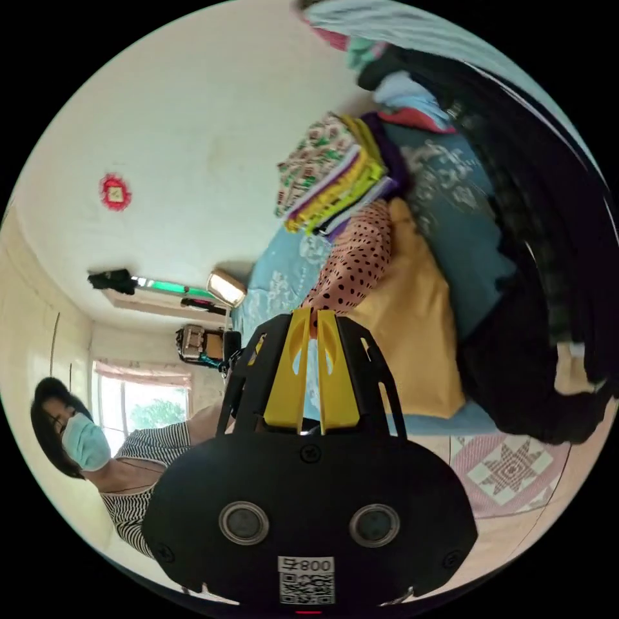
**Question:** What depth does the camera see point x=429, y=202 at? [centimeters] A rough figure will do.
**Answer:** ~34 centimeters

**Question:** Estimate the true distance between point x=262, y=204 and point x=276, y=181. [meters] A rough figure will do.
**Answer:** ~0.19 meters

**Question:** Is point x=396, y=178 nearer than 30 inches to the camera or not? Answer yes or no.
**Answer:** Yes

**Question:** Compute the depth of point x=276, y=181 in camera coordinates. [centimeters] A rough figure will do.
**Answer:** ~85 centimeters

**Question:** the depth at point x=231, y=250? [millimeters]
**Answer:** ~1353 millimeters

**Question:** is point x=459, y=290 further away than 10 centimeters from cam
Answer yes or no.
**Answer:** Yes

